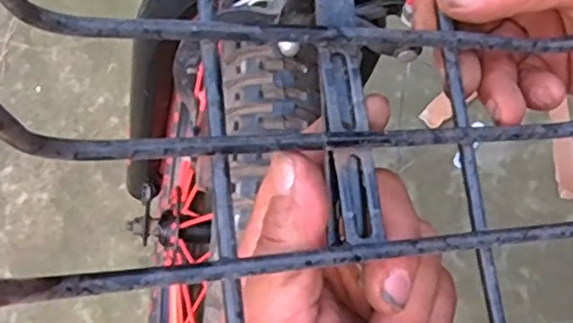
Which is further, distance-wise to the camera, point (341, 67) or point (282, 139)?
point (341, 67)

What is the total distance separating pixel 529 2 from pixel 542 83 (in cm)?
3.9

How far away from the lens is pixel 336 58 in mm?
234

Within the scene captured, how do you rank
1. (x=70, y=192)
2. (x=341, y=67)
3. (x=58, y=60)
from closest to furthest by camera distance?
(x=341, y=67) < (x=70, y=192) < (x=58, y=60)

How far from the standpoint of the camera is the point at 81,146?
0.608 feet

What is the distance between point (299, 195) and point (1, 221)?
0.707 m

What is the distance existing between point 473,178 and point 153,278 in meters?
0.124

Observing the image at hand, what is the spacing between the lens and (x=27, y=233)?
0.815m

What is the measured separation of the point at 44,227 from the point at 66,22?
68.0 cm

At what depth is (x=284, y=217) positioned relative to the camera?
214mm

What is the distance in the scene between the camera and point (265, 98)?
31.1 cm

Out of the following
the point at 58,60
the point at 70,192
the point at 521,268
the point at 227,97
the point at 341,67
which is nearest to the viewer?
the point at 341,67

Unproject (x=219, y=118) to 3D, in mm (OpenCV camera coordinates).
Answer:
(-21, -14, 211)

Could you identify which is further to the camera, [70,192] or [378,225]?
[70,192]

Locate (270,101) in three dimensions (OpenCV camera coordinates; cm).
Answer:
(-0.7, -2.8, 31.1)

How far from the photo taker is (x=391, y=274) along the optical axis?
22.5 centimetres

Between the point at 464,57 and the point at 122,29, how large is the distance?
133 millimetres

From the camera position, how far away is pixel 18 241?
811mm

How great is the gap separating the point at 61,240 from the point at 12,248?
0.191ft

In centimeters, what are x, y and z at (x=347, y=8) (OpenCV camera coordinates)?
(2.2, -5.6, 24.0)

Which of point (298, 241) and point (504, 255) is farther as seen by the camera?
point (504, 255)

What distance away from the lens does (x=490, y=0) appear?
0.242 m

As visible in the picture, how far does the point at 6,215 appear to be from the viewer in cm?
82.7
